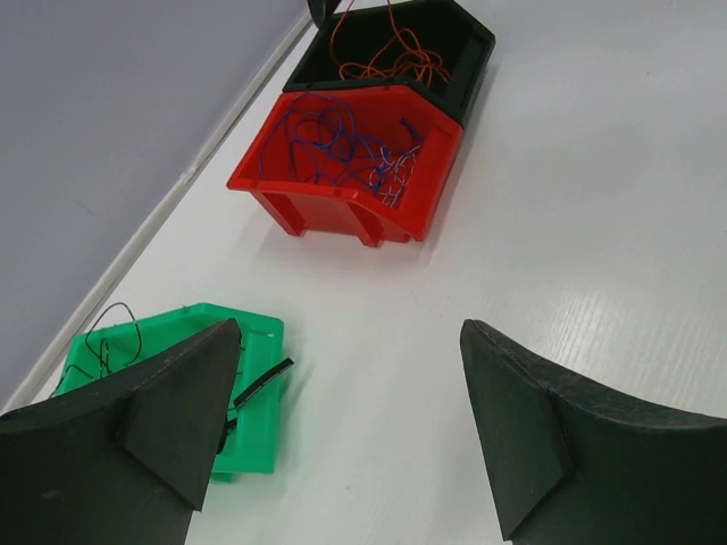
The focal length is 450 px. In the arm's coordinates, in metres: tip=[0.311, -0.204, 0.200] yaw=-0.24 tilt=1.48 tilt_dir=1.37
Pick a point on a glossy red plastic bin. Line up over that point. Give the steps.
Glossy red plastic bin: pixel (347, 209)
Going straight down, the gripper lands at: (472, 447)
Error right in the image ≈ -0.065 m
Error up in the image ≈ 0.182 m
Image right, in the arm's axes = (cos(yaw), sin(yaw)) = (cos(-0.24), sin(-0.24)) = (0.971, -0.238)
Image up, in the arm's axes = (-sin(yaw), cos(yaw)) = (0.238, 0.971)
Move = error right × image right + error up × image up = -0.065 × (0.971, -0.238) + 0.182 × (0.238, 0.971) = (-0.020, 0.192) m
Target = tip + move = (0.311, -0.204) + (-0.020, 0.192) = (0.291, -0.012) m
Length of the move = √((-0.020)² + 0.192²) = 0.193 m
Lined up to begin with (within 0.02 m)? 0.193 ≥ 0.02, so no
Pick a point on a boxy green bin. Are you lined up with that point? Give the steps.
Boxy green bin: pixel (251, 447)
Going straight down, the gripper lands at: (472, 447)
Error right in the image ≈ -0.147 m
Error up in the image ≈ 0.005 m
Image right, in the arm's axes = (cos(yaw), sin(yaw)) = (cos(-0.24), sin(-0.24)) = (0.971, -0.238)
Image up, in the arm's axes = (-sin(yaw), cos(yaw)) = (0.238, 0.971)
Move = error right × image right + error up × image up = -0.147 × (0.971, -0.238) + 0.005 × (0.238, 0.971) = (-0.142, 0.040) m
Target = tip + move = (0.311, -0.204) + (-0.142, 0.040) = (0.169, -0.164) m
Length of the move = √((-0.142)² + 0.040²) = 0.148 m
Lined up (within 0.02 m)? 0.148 ≥ 0.02, so no
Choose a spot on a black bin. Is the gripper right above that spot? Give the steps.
Black bin: pixel (443, 25)
Going straight down, the gripper lands at: (472, 447)
Error right in the image ≈ 0.039 m, ignoring height (the point only appears left of the landing spot because of the viewpoint)
Error up in the image ≈ 0.392 m
Image right, in the arm's axes = (cos(yaw), sin(yaw)) = (cos(-0.24), sin(-0.24)) = (0.971, -0.238)
Image up, in the arm's axes = (-sin(yaw), cos(yaw)) = (0.238, 0.971)
Move = error right × image right + error up × image up = 0.039 × (0.971, -0.238) + 0.392 × (0.238, 0.971) = (0.131, 0.371) m
Target = tip + move = (0.311, -0.204) + (0.131, 0.371) = (0.442, 0.167) m
Length of the move = √(0.131² + 0.371²) = 0.393 m
Lined up (within 0.02 m)? 0.393 ≥ 0.02, so no
